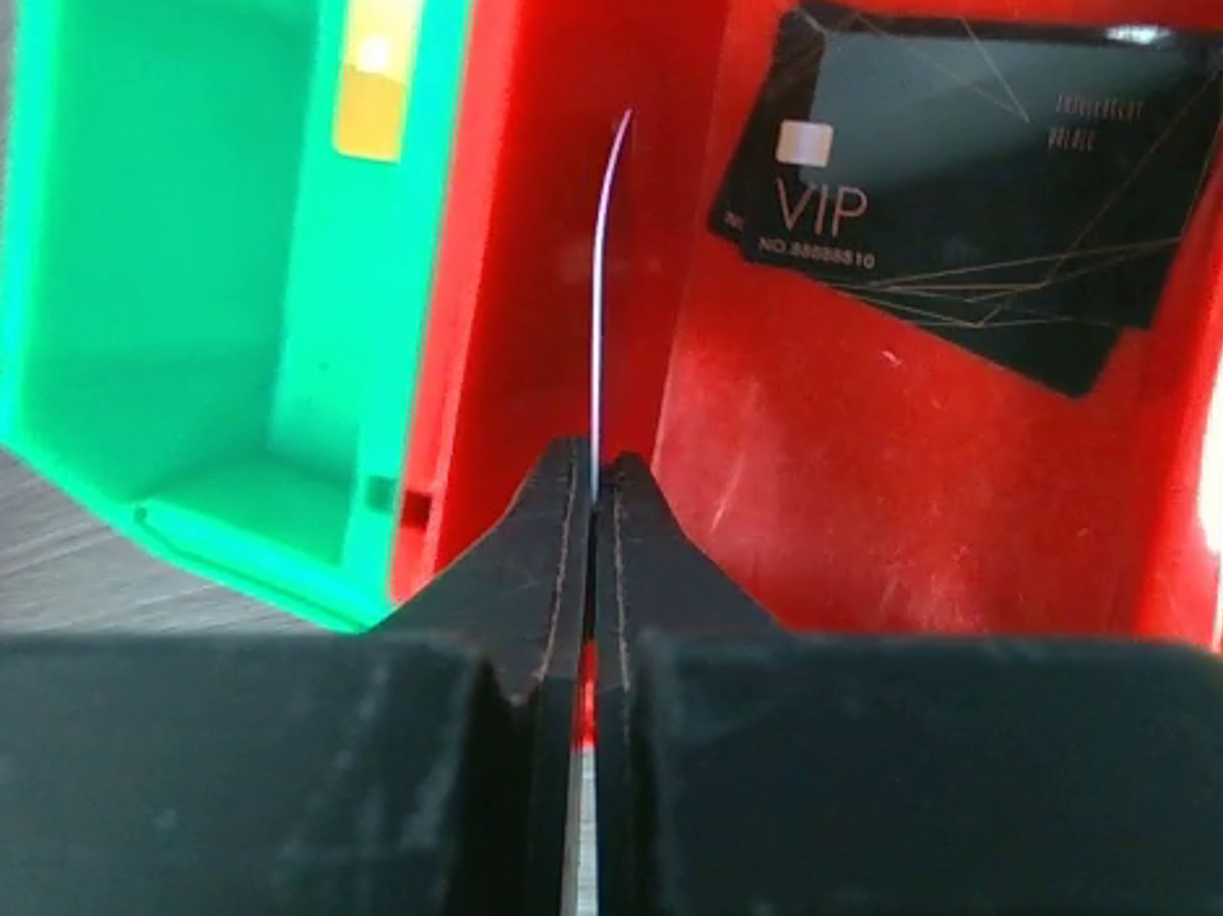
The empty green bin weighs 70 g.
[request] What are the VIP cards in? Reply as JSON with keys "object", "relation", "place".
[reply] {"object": "VIP cards", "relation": "in", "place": "red bin"}
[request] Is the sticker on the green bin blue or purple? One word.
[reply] Yellow
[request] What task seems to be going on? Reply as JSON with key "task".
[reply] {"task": "picking or placing thin cards with a gripper"}
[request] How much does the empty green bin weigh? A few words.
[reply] 70 g
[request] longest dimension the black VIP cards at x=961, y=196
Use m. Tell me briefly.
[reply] 0.082 metres end to end.
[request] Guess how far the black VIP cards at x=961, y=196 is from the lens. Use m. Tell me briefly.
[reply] The black VIP cards at x=961, y=196 sits about 0.196 metres away.
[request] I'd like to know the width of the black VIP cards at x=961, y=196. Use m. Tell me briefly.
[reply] Close to 0.059 metres.
